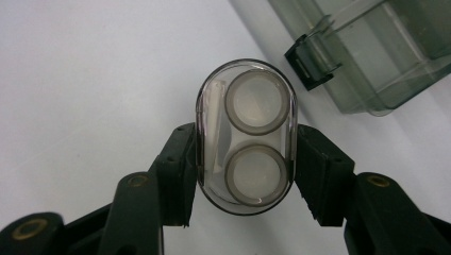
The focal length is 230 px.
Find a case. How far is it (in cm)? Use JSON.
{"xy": [245, 136], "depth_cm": 7.9}
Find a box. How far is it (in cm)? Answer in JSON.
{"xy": [372, 48], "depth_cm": 14.2}
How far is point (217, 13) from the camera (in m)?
0.14
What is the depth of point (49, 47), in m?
0.14
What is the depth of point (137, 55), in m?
0.14
